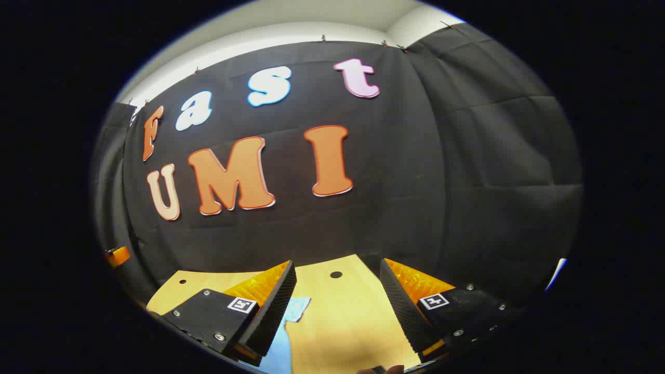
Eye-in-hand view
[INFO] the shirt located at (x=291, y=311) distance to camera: 40.4 cm
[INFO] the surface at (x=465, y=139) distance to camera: 49.0 cm
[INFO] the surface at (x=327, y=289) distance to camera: 51.8 cm
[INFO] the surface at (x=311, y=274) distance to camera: 64.8 cm
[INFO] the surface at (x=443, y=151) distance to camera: 60.2 cm
